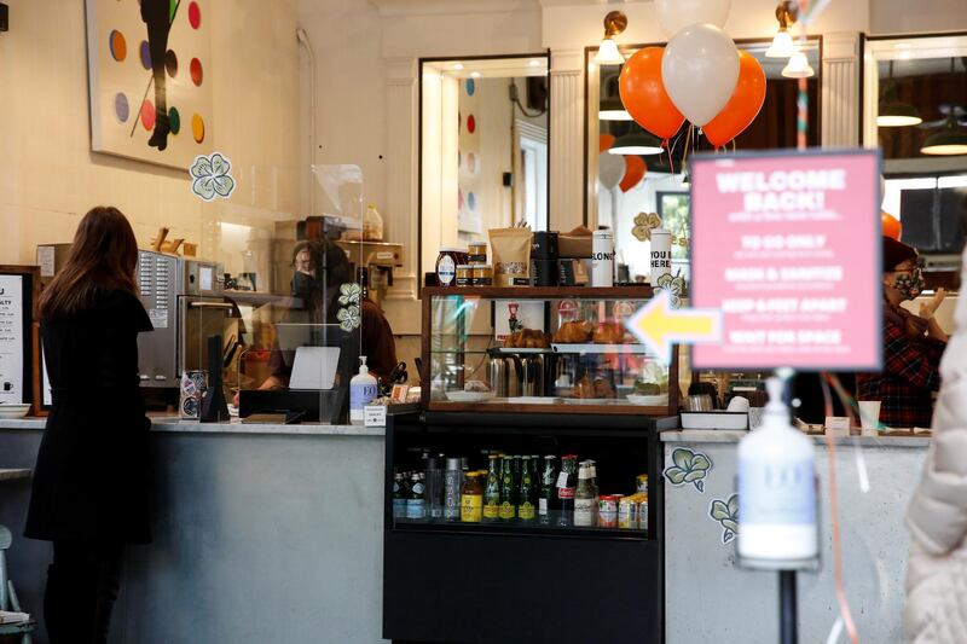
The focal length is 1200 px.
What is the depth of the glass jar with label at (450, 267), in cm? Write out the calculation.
Endpoints: (451, 249), (451, 285)
Real size: about 13.2 cm
Apparent size = 285 - 249 = 36 px
Distance from the camera = focal length * real size / apparent size = 1200 * 13.2 / 36 = 440.0 cm
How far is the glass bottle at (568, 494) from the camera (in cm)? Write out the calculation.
Endpoints: (569, 454), (562, 526)
Real size: about 25.2 cm
Apparent size = sqrt((569 - 562)^2 + (526 - 454)^2) = 72 px
Distance from the camera = focal length * real size / apparent size = 1200 * 25.2 / 72 = 420.0 cm
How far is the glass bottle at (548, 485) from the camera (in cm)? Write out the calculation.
Endpoints: (551, 454), (544, 524)
Real size: about 25.0 cm
Apparent size = sqrt((551 - 544)^2 + (524 - 454)^2) = 70 px
Distance from the camera = focal length * real size / apparent size = 1200 * 25.0 / 70 = 428.6 cm
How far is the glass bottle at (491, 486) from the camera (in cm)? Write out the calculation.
Endpoints: (494, 452), (491, 519)
Real size: about 23.8 cm
Apparent size = sqrt((494 - 491)^2 + (519 - 452)^2) = 67 px
Distance from the camera = focal length * real size / apparent size = 1200 * 23.8 / 67 = 426.3 cm
